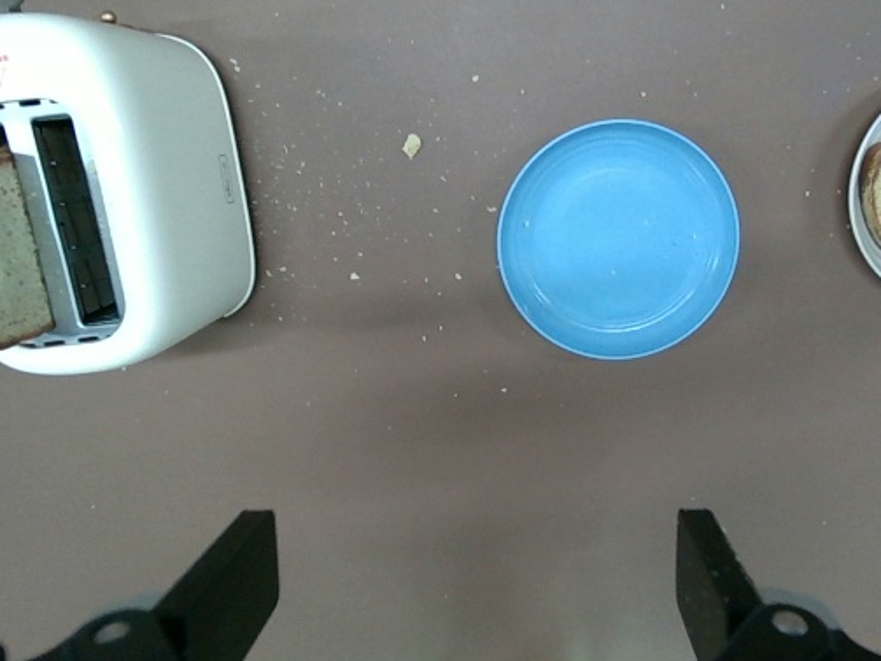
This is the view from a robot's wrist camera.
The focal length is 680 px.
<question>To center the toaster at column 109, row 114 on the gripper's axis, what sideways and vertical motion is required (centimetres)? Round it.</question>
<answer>Left: 24 centimetres, then up: 13 centimetres</answer>
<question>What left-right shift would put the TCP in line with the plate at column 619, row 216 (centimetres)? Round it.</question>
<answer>Right: 9 centimetres</answer>
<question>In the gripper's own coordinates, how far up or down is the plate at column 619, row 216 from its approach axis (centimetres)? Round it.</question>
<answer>Up: 7 centimetres</answer>
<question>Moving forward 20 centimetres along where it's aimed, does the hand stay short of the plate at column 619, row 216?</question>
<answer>Yes</answer>
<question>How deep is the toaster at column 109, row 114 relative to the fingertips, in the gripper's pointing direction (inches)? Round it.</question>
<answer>10 inches</answer>
